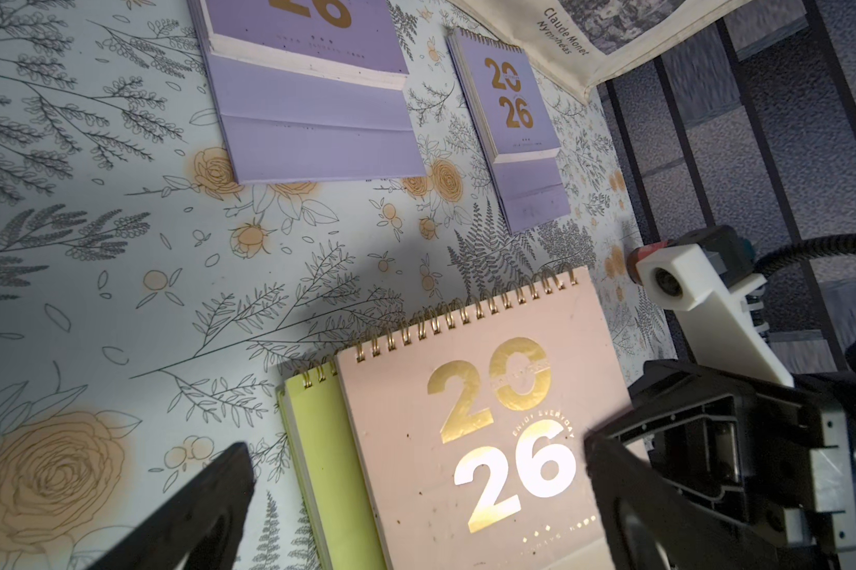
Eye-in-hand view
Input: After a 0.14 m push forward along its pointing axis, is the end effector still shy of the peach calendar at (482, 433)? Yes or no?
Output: No.
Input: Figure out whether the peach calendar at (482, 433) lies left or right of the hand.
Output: right
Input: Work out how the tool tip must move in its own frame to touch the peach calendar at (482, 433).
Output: 0.033 m to the right, 0.069 m down, 0.060 m forward.
